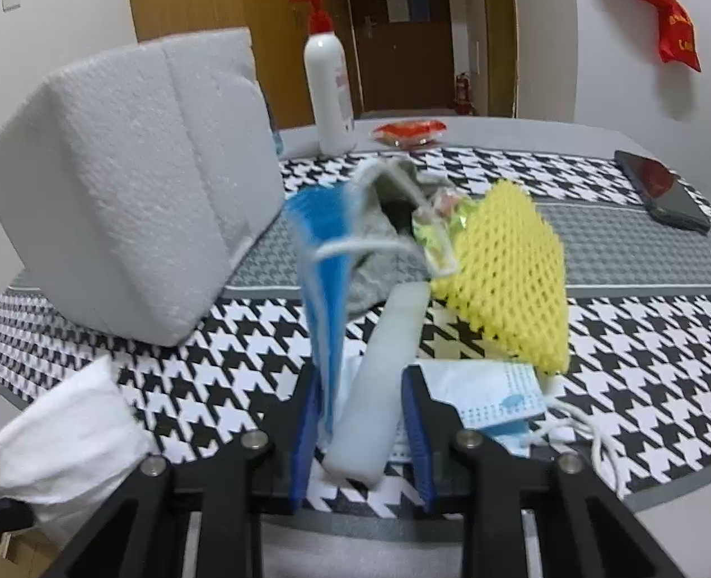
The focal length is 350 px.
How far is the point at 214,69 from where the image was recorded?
173 mm

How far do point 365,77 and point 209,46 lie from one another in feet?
12.590

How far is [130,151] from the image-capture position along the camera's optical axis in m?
0.127

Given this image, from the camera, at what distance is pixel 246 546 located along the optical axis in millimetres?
46

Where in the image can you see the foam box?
[136, 185]

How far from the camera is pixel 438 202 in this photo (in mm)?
216

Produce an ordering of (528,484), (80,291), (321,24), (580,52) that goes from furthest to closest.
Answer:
(580,52) → (321,24) → (80,291) → (528,484)

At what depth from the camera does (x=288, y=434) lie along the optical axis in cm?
8.1

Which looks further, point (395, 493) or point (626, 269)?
point (626, 269)

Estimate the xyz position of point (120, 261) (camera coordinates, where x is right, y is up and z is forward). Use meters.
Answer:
(-0.113, 0.013, 0.137)

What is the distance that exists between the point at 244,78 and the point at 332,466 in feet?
0.820

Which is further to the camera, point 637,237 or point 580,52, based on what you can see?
point 580,52

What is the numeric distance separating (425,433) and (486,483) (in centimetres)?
2.4

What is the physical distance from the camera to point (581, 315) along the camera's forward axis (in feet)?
0.530

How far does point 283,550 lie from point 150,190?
172 millimetres

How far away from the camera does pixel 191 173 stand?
0.173 metres

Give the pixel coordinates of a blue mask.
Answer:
(323, 264)

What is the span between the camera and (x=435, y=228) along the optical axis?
203mm

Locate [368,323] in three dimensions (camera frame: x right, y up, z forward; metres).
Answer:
(0.007, -0.018, 0.183)
